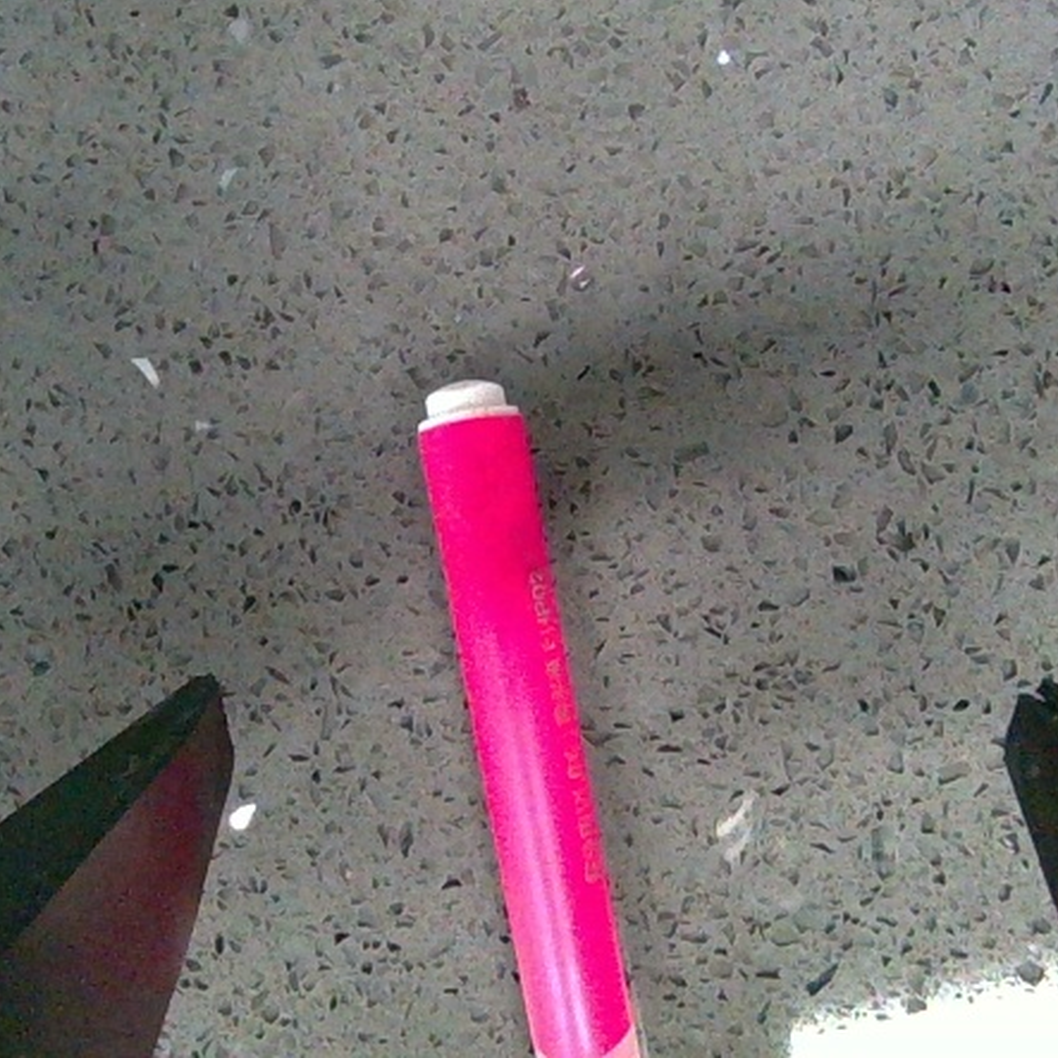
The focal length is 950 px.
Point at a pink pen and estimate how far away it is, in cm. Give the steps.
Pixel: (471, 438)
Edges: (476, 733), (576, 714)
Apparent size = √((576 − 476)² + (733 − 714)²) = 102 px
Real size ≈ 1.5 cm
Depth = focal length × real size ÷ apparent size = 950 × 1.5 ÷ 102 = 14.0 cm
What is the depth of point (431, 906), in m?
0.146
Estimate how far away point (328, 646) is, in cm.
14.8
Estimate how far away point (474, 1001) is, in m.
0.145
